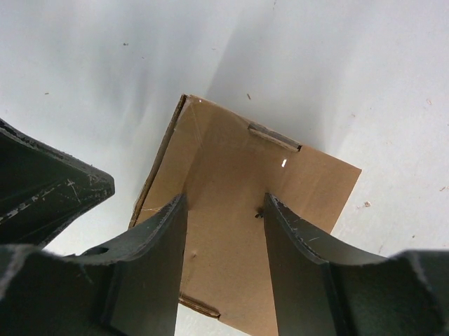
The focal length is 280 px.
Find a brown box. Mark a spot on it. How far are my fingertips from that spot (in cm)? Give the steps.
Where the fingertips would meet: pixel (225, 200), depth: about 14.9 cm
Brown box: pixel (219, 157), depth: about 14.4 cm
Ahead = object depth - fingertip depth = 14.4 - 14.9 = -0.5 cm
Right of the fingertips: about -0.3 cm
Down from the fingertips: about -2.3 cm
Straight-line distance = sqrt(ahead^2 + right^2 + down^2) = sqrt((-0.5)^2 + (-0.3)^2 + (-2.3)^2) = 2.4 cm
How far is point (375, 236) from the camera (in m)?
0.21
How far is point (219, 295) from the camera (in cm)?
15.0
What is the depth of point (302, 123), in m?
0.20
